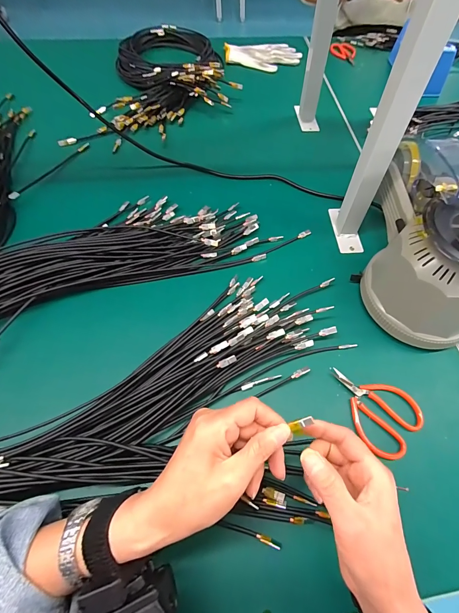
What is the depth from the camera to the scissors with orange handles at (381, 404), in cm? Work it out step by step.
Edge pixels: (332, 367), (405, 453)
Physical size across the line of sight ≈ 13.6 cm
Size in the image = √((405 − 332)² + (453 − 367)²) = 113 px
Focal length ≈ 300 px
Distance = focal length × physical size / size in the image = 300 × 13.6 / 113 = 36.1 cm
